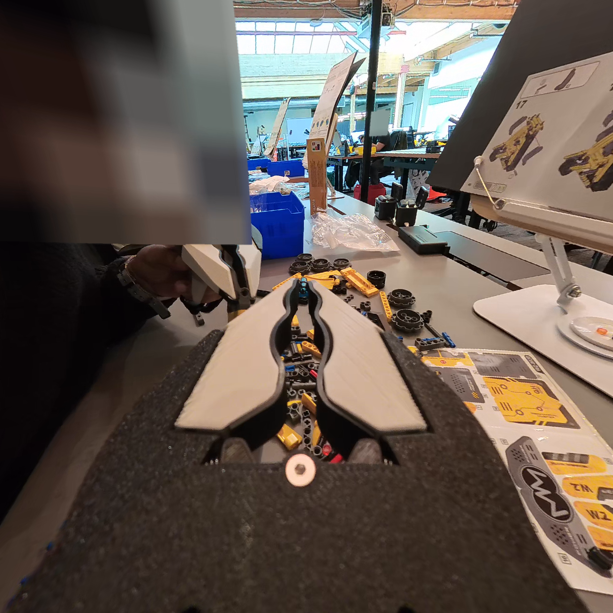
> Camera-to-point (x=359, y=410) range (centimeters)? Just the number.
6.8
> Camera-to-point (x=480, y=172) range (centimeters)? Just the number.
32.7
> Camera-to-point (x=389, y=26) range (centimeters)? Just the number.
478.1
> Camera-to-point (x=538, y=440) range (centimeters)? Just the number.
20.5
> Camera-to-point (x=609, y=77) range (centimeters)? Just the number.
22.0
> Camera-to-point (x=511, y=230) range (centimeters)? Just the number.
261.2
